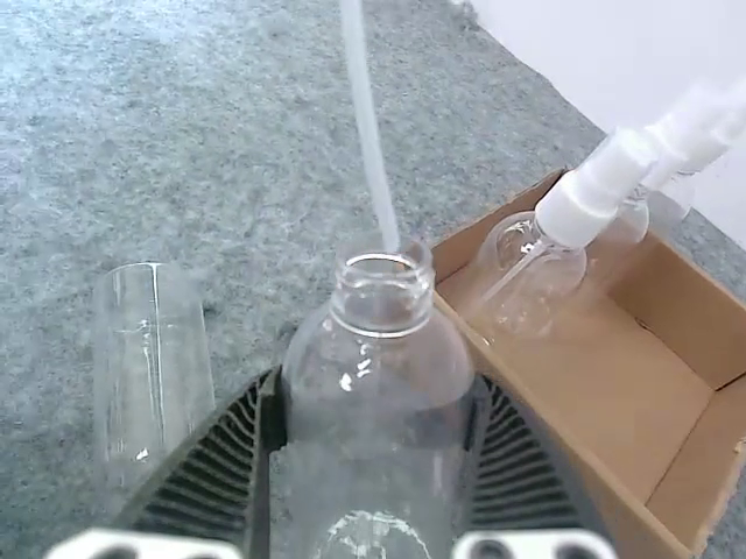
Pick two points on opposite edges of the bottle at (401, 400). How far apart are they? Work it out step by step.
Physical span ≈ 4.1 cm
Edges: (288, 400), (471, 400)
Apparent span = 471 - 288 = 183 px
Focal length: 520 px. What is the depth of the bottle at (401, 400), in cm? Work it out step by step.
Distance from the camera = focal length * physical span / apparent span = 520 * 4.1 / 183 = 11.7 cm
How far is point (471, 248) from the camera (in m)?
0.302
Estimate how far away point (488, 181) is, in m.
0.372
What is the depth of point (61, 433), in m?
0.204
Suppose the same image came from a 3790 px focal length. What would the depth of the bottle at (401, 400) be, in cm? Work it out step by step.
Distance from the camera = focal length * physical span / apparent span = 3790 * 4.1 / 183 = 84.9 cm
